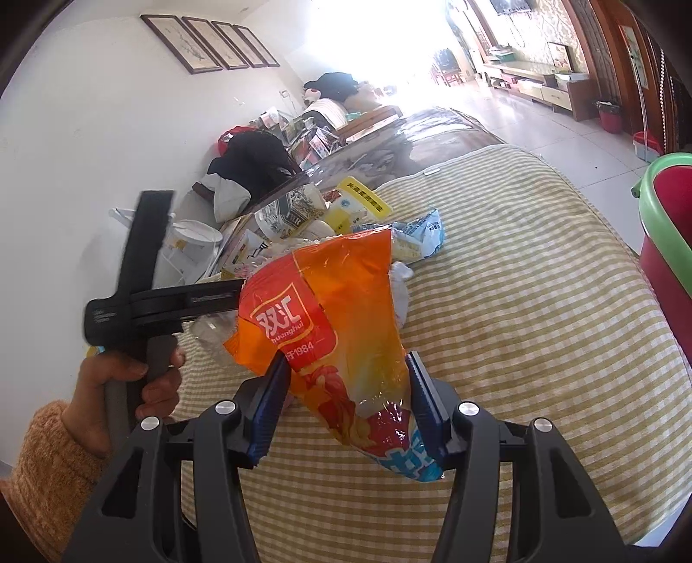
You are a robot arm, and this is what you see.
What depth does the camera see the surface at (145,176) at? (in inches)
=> 26.4in
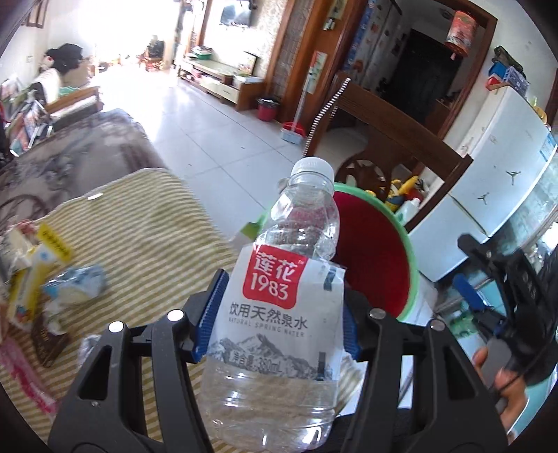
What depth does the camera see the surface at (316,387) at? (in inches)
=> 2.6in
